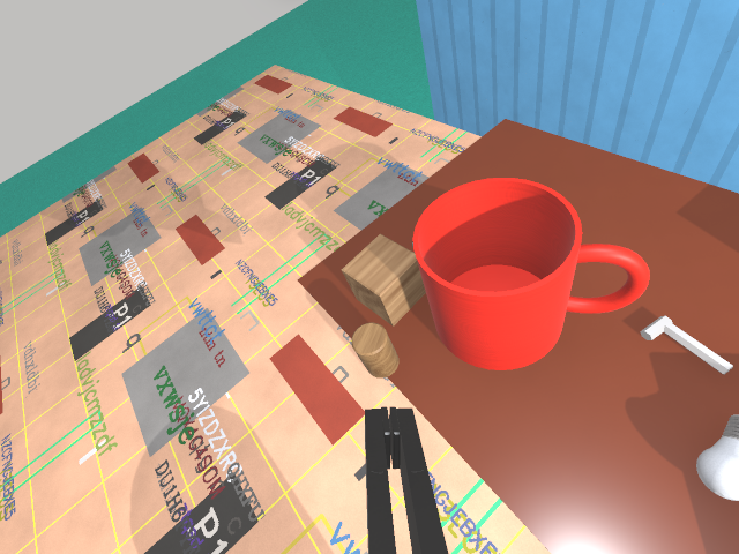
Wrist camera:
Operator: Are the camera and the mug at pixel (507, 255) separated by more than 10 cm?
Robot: Yes.
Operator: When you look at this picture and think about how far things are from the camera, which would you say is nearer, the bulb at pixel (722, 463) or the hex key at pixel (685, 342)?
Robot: The bulb.
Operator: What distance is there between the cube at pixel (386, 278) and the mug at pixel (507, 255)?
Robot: 9.4 cm.
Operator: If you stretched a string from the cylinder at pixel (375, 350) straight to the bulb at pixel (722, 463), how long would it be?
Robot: 17.6 cm.
